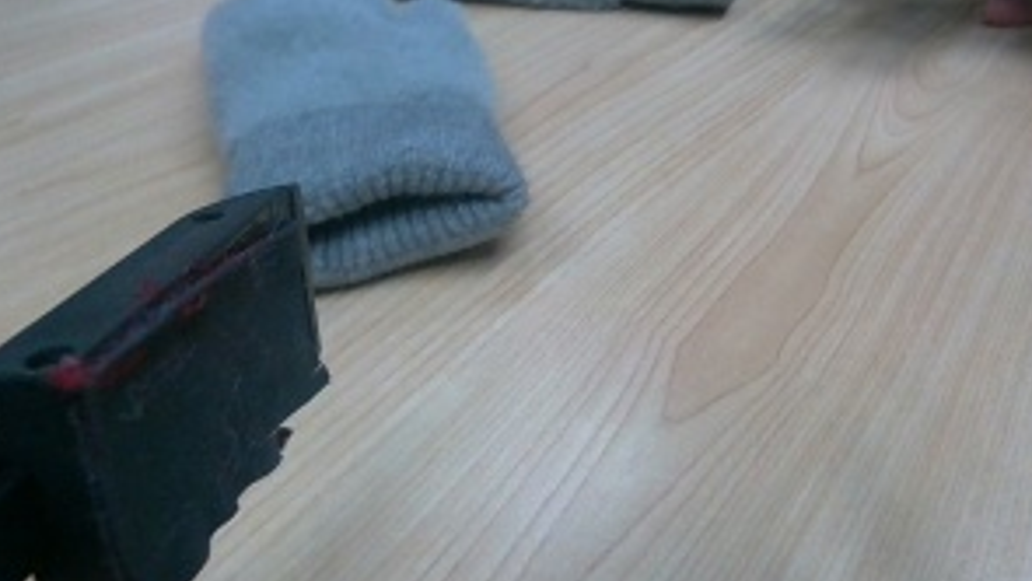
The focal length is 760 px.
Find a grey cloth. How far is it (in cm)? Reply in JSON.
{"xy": [348, 78], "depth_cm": 25.6}
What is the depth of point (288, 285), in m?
0.086
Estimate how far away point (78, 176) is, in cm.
26.2
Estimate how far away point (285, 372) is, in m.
0.085
